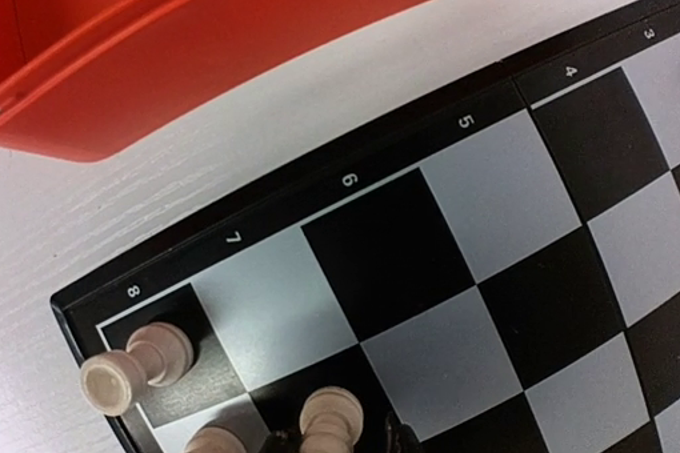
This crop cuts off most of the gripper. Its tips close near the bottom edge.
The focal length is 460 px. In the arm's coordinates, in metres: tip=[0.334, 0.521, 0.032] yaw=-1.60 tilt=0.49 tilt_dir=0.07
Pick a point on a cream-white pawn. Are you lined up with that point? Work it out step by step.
Cream-white pawn: pixel (118, 376)
Where the gripper would land: (338, 449)
Offset right in the image ≈ -0.044 m
Offset up in the image ≈ 0.020 m
Image right, in the arm's axes = (cos(yaw), sin(yaw)) = (cos(-1.60), sin(-1.60)) = (-0.029, -1.000)
Image up, in the arm's axes = (-sin(yaw), cos(yaw)) = (1.000, -0.029)
Move = offset right * image right + offset up * image up = -0.044 * (-0.029, -1.000) + 0.020 * (1.000, -0.029) = (0.021, 0.043) m
Target = tip + move = (0.334, 0.521) + (0.021, 0.043) = (0.355, 0.564) m
Distance to move = sqrt(0.021^2 + 0.043^2) = 0.048 m
Lined up (within 0.02 m)? 0.048 >= 0.02, so no
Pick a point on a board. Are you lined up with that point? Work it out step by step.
Board: pixel (527, 263)
Where the gripper would land: (338, 449)
Offset right in the image ≈ 0.046 m
Offset up in the image ≈ 0.039 m
Image right, in the arm's axes = (cos(yaw), sin(yaw)) = (cos(-1.60), sin(-1.60)) = (-0.029, -1.000)
Image up, in the arm's axes = (-sin(yaw), cos(yaw)) = (1.000, -0.029)
Move = offset right * image right + offset up * image up = 0.046 * (-0.029, -1.000) + 0.039 * (1.000, -0.029) = (0.038, -0.047) m
Target = tip + move = (0.334, 0.521) + (0.038, -0.047) = (0.372, 0.474) m
Distance to move = sqrt(0.038^2 + (-0.047)^2) = 0.060 m
Lined up (within 0.02 m)? 0.060 >= 0.02, so no
